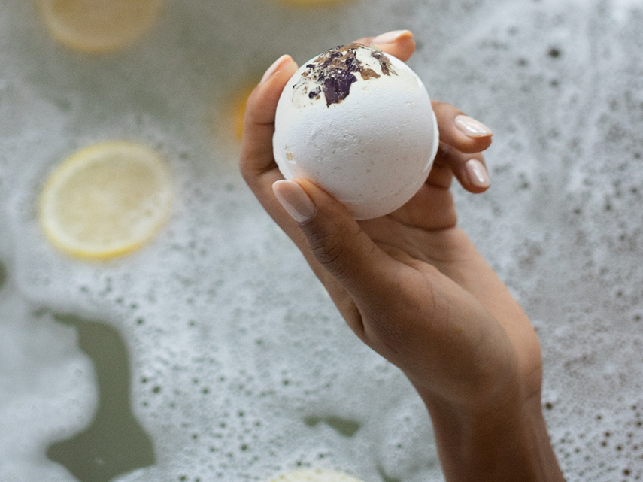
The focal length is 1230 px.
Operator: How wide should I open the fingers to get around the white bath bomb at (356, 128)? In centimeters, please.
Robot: 5.4 cm
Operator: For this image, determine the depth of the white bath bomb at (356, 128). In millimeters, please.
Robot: 387 mm
